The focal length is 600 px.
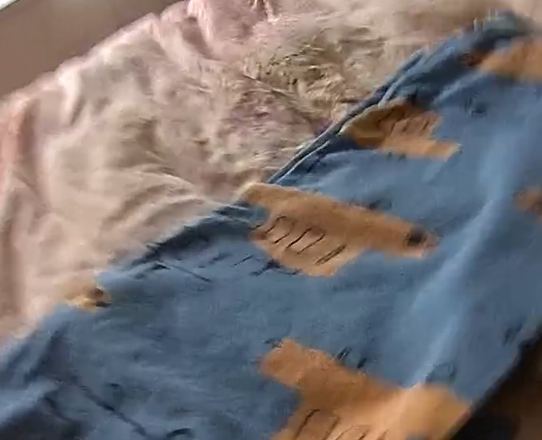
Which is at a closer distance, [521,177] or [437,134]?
[521,177]

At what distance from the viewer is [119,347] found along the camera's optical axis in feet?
0.788

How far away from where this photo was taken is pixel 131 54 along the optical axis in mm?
519

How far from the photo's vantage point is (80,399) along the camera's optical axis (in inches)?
8.77

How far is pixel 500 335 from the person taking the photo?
177mm

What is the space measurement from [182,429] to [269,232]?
10.9 cm

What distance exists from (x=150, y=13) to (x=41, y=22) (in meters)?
0.311

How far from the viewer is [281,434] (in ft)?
0.601

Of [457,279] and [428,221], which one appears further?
[428,221]

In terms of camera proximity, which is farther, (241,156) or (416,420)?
(241,156)

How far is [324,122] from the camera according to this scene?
1.201ft

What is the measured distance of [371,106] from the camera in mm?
340

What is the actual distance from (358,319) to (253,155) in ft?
0.536

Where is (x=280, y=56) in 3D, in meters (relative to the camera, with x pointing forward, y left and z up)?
(0.431, -0.004, 0.121)

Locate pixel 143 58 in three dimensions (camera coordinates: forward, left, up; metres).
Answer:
(0.508, 0.116, 0.145)

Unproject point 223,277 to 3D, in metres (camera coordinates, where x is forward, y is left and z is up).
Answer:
(0.258, 0.021, -0.025)

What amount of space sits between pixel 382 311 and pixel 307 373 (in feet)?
0.122

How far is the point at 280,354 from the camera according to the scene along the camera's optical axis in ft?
0.695

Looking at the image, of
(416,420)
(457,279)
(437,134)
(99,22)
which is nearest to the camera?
(416,420)

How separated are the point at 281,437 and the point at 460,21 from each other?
0.355 metres

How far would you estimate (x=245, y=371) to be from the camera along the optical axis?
0.210 m

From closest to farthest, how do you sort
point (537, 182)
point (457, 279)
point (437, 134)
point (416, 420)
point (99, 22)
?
1. point (416, 420)
2. point (457, 279)
3. point (537, 182)
4. point (437, 134)
5. point (99, 22)

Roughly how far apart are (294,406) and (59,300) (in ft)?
0.514
